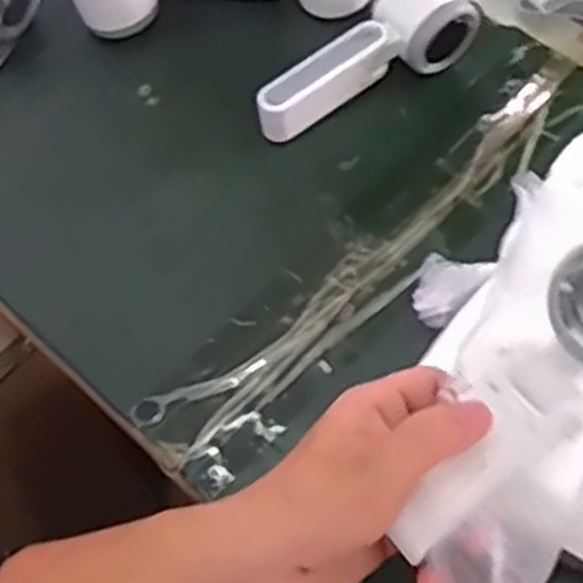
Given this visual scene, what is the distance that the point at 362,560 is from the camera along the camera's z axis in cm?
42.2

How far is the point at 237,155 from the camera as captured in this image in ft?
2.298

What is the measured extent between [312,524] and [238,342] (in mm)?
191

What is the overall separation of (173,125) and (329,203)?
0.534 ft

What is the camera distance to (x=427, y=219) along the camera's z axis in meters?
0.589

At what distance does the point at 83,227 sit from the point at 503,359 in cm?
39.8

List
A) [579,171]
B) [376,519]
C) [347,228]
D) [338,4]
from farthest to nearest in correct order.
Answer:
[338,4]
[347,228]
[579,171]
[376,519]

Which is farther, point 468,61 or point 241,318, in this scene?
point 468,61

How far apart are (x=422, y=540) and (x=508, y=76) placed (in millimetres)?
395

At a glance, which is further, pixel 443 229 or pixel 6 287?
pixel 6 287

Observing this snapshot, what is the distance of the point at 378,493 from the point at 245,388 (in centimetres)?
17.7

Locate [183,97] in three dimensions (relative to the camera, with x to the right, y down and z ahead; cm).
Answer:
(-8.3, -15.0, 69.7)

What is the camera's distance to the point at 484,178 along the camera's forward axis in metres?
0.602

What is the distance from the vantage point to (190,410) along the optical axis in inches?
21.10

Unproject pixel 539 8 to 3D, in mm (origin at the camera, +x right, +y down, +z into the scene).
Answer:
(181, -207, 655)

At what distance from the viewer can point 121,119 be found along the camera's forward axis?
68.8 centimetres

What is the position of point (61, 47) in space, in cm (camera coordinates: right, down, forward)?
(-17.6, -18.7, 69.3)

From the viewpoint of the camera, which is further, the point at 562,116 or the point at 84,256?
the point at 84,256

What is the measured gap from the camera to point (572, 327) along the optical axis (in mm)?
369

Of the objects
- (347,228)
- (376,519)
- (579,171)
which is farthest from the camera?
(347,228)

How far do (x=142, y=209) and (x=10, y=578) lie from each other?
34.7 cm

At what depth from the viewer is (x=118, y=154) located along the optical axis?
0.688 meters

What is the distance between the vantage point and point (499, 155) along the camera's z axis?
2.010 feet
